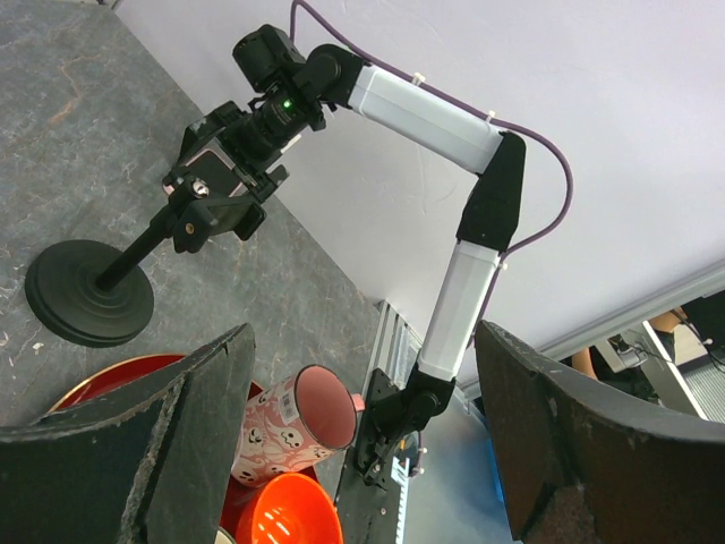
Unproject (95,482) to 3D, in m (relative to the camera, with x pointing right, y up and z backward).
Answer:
(-0.040, -0.030, -0.064)

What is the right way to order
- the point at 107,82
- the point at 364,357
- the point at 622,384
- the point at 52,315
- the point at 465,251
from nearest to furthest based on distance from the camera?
the point at 52,315, the point at 465,251, the point at 107,82, the point at 364,357, the point at 622,384

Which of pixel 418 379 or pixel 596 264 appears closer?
pixel 418 379

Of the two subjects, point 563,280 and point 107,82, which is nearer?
point 107,82

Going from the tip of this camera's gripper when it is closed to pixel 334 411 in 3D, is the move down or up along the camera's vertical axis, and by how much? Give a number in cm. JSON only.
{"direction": "down", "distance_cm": 11.6}

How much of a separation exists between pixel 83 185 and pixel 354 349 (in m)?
0.452

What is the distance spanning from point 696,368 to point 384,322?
1.225 m

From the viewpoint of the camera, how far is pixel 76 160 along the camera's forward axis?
1.621ft

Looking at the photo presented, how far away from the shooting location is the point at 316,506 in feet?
1.443

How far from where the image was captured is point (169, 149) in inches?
25.05

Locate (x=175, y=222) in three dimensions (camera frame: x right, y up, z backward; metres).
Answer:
(-0.156, 0.041, -0.355)

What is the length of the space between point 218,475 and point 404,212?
0.751m

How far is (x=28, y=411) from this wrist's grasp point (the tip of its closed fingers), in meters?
0.332

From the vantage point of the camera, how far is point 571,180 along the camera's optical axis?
64.0 cm

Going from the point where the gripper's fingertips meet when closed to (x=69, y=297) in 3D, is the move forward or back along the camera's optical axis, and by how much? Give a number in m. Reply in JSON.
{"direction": "forward", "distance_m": 0.241}

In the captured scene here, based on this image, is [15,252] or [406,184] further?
[406,184]

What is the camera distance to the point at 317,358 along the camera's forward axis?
0.659 metres

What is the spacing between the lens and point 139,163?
0.574 m

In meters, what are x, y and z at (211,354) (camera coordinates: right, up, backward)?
(-0.040, -0.020, -0.111)

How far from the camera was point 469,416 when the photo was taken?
3.198ft

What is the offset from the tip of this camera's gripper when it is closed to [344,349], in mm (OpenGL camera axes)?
(-38, -106, -577)

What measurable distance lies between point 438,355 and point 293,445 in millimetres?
255

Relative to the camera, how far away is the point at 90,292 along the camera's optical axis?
407 mm

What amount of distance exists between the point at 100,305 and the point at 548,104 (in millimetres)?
692

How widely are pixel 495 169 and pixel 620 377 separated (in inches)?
36.12

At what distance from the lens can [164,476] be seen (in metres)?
0.084

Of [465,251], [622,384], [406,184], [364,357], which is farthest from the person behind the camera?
[622,384]
